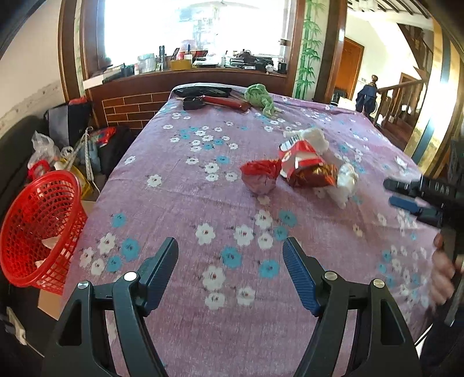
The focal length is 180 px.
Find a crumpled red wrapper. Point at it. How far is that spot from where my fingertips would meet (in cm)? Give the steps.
Where the fingertips would meet: pixel (230, 239), depth ≈ 13.1 cm
Crumpled red wrapper: pixel (261, 175), depth ≈ 22.0 cm
Forward = object depth - fingertip depth = 22.0 - 13.1 = 8.9 cm
Right of the fingertips ≈ 3.8 cm
Down from the fingertips ≈ -5.6 cm
Distance = √(forward² + right² + down²) = √(8.9² + 3.8² + (-5.6)²) = 11.2 cm
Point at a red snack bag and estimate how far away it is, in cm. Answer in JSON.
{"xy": [304, 168], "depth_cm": 23.7}
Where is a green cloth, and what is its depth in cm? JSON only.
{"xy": [259, 97], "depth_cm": 48.4}
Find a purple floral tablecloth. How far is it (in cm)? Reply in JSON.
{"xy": [180, 203], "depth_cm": 22.2}
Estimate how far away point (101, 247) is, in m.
0.157
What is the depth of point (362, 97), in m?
1.922
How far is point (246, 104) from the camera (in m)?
0.492
